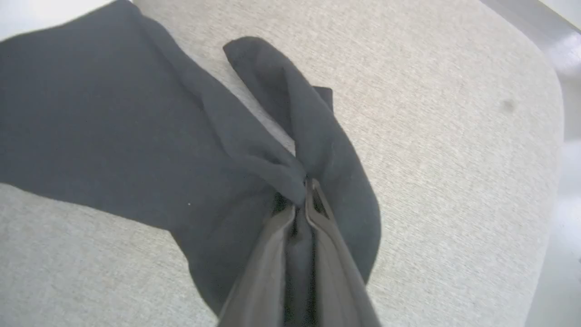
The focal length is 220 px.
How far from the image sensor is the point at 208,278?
0.457 feet

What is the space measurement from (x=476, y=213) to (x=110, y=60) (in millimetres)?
301

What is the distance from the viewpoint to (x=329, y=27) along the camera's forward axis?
0.188 meters

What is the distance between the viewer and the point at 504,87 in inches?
8.40

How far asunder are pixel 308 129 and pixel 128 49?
0.139 metres

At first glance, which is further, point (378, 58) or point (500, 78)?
point (500, 78)

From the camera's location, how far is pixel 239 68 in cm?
16.1

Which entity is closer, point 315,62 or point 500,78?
point 315,62

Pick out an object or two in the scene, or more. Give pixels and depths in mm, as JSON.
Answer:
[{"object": "shirt", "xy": [114, 136], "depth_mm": 147}]

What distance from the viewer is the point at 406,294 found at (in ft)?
0.523

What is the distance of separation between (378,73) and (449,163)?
0.095 meters

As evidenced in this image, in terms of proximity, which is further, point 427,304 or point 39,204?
point 427,304

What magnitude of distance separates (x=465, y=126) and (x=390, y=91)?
0.248 feet

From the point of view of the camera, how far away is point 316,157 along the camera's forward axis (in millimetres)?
121

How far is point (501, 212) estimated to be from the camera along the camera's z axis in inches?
7.30

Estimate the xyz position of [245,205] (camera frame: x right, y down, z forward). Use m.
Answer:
(-0.028, 0.029, 0.146)

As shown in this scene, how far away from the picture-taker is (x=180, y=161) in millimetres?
150

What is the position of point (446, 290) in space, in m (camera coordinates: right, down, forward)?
(0.119, 0.098, 0.165)
